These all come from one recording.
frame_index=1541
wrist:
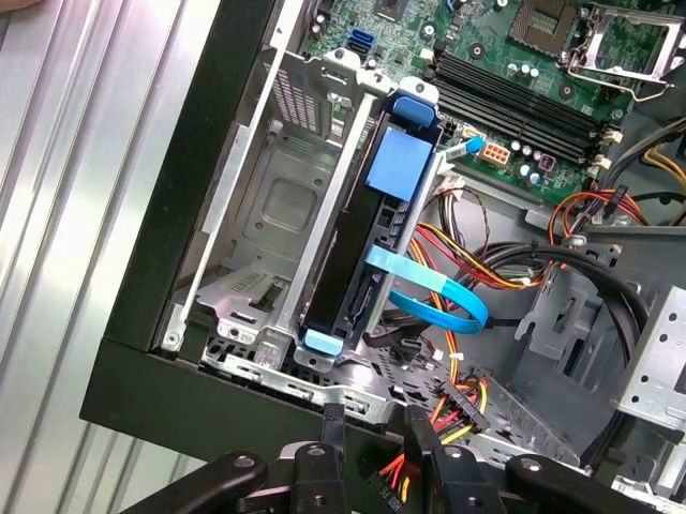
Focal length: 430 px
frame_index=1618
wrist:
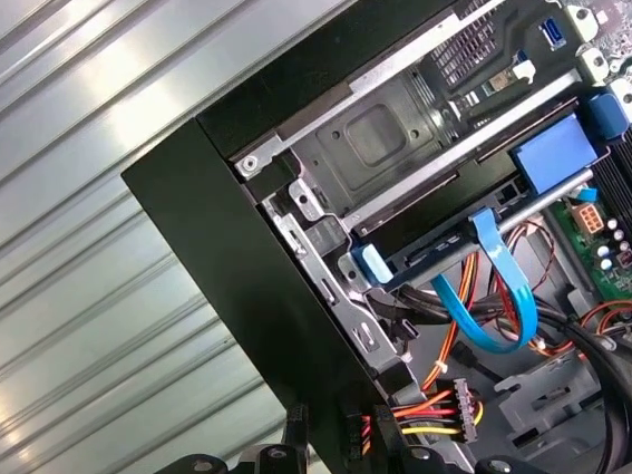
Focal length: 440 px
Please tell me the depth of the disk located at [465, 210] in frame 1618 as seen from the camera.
~179 mm
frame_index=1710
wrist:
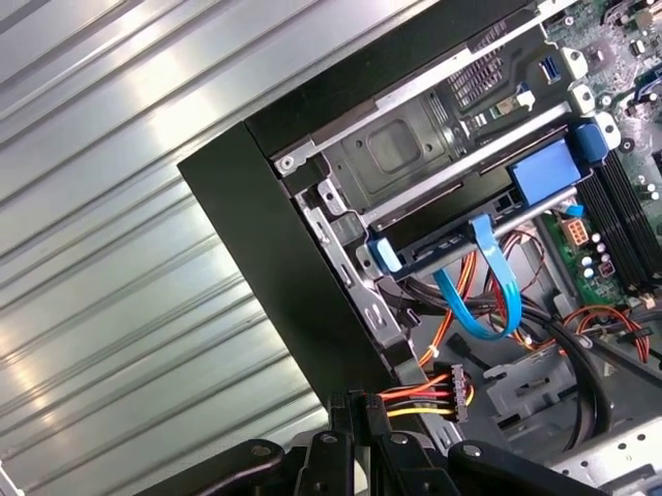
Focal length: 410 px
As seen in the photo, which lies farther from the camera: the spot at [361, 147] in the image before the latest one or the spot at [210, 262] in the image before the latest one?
the spot at [361, 147] in the image before the latest one
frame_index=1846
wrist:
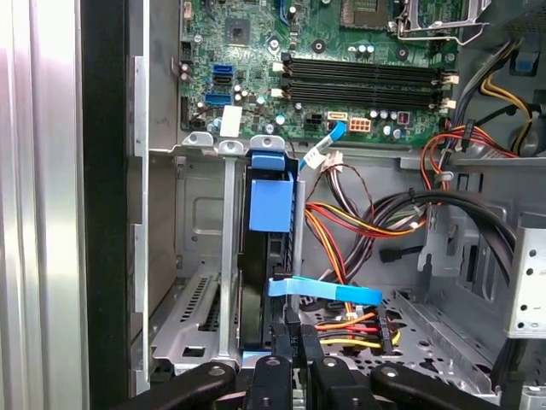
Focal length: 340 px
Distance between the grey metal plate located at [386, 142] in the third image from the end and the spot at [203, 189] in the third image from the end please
~195 mm
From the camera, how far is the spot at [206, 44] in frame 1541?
~155 mm
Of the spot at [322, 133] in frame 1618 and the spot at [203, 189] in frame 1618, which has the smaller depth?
the spot at [203, 189] in frame 1618
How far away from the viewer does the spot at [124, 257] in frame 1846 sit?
~156 mm
